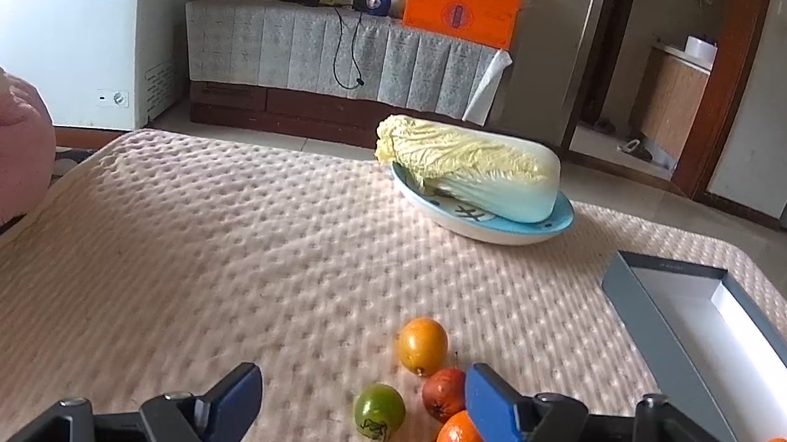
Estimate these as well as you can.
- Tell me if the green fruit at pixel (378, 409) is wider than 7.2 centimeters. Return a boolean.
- false
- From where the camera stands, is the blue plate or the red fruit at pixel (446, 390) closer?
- the red fruit
